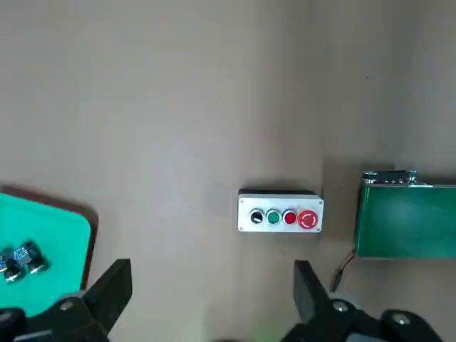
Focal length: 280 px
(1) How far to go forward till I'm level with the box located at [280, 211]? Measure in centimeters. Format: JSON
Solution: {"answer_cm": 39}
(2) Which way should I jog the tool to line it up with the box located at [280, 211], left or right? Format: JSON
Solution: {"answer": "right"}
